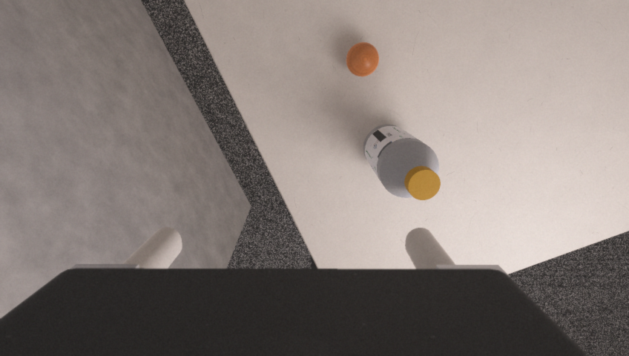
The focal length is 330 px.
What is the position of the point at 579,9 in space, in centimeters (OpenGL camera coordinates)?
(32.5, 20.7, -40.6)

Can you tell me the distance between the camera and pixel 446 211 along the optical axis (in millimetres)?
488

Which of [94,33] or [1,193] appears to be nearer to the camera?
[1,193]

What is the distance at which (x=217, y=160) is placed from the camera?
49.56 inches

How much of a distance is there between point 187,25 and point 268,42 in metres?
0.961

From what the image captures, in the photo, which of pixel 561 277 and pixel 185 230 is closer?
pixel 185 230

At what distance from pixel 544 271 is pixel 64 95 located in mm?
1911

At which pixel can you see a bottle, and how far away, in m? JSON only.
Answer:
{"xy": [402, 162], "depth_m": 0.329}

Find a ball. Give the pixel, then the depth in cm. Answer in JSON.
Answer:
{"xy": [362, 59], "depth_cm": 38.2}

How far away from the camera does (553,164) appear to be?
469mm

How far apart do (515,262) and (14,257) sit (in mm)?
711

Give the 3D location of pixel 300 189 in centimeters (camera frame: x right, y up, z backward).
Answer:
(-2.1, -1.6, -47.2)

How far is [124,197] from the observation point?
681 millimetres

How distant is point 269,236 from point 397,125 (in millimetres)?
1119

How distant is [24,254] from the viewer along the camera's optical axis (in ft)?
1.465

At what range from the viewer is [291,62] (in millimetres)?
418

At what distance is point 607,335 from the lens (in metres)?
1.692

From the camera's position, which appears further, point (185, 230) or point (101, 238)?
point (185, 230)

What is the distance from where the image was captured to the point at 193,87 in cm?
126.2
